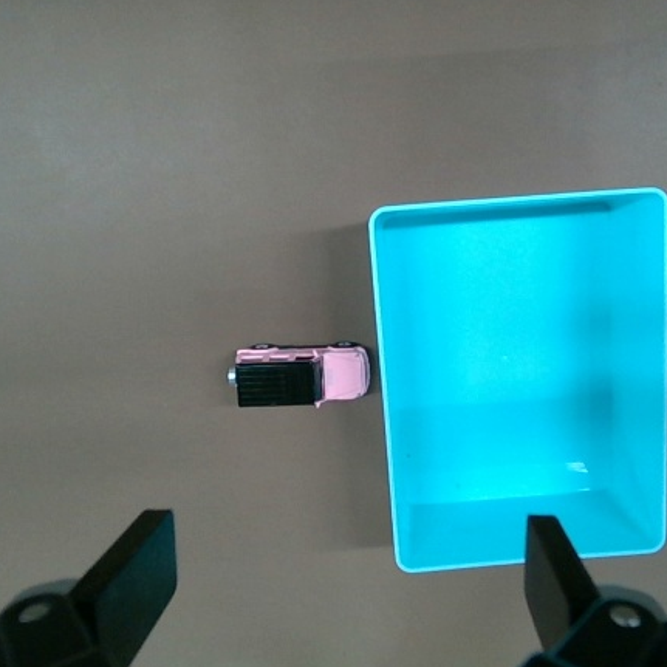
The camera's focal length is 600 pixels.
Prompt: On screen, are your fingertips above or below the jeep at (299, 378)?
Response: below

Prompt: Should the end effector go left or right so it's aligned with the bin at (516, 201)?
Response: right

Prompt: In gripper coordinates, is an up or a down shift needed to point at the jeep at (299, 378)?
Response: down

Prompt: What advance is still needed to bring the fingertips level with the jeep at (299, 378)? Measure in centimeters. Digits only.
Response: 38.5

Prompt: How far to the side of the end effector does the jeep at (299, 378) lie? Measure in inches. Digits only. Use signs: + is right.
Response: -2.9

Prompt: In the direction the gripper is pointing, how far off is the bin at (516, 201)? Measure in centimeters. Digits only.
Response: 33.9

